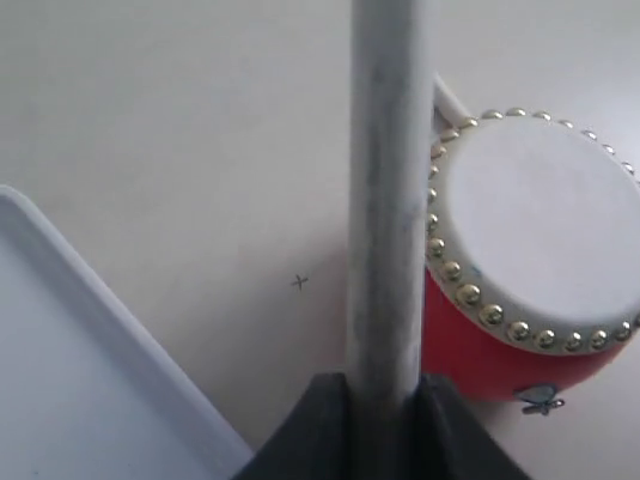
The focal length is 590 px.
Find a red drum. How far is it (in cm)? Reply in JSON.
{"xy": [548, 254], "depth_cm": 24.5}
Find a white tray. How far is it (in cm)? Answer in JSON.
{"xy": [115, 445], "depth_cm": 26.6}
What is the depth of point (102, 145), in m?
0.33
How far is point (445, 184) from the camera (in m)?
0.25
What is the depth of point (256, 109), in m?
0.37
